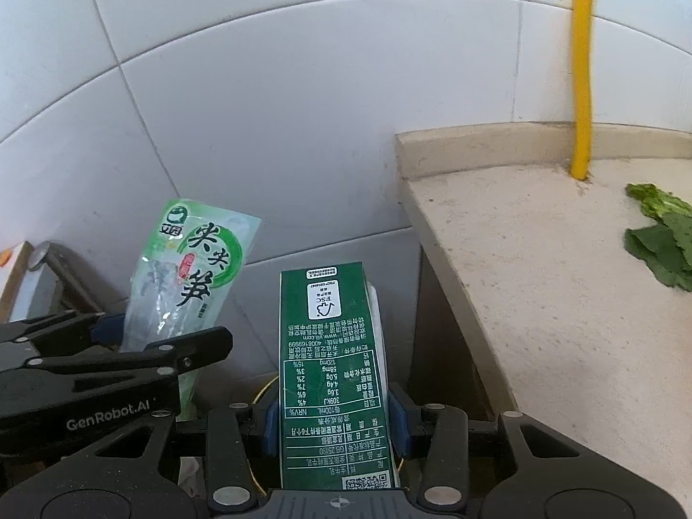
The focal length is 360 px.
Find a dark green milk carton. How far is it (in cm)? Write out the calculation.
Position in the image: (333, 367)
Edges: (279, 380), (385, 375)
Size in the image = √((385 - 279)² + (380 - 375)²) = 106 px
Real size ≈ 3.6 cm
Distance from the camera = focal length · real size / size in the image = 360 · 3.6 / 106 = 12.2 cm
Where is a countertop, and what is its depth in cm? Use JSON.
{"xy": [556, 290], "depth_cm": 21.4}
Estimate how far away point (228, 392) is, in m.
0.59
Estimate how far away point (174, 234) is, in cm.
19.0
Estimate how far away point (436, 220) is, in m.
0.27
